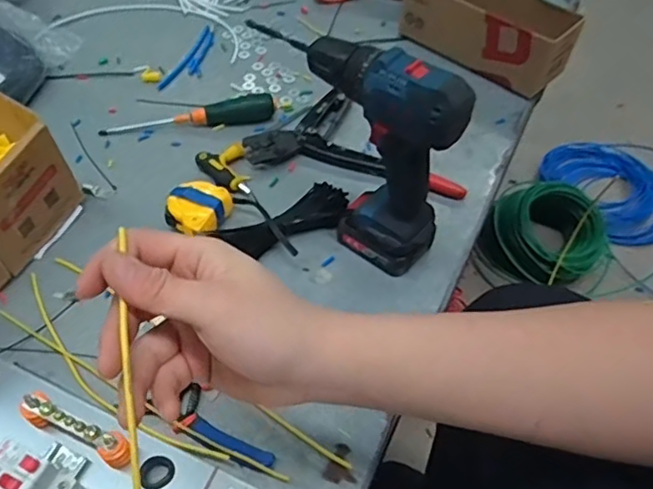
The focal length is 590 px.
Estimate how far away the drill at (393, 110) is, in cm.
58.8
